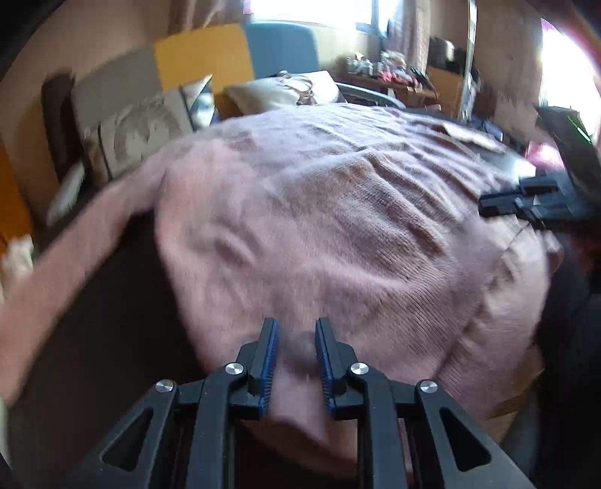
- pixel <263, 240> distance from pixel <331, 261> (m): 0.053
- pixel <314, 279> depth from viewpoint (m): 0.151
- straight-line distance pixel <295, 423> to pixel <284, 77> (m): 1.058
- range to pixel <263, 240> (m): 0.174
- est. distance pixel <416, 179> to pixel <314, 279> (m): 0.175
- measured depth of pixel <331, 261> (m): 0.160
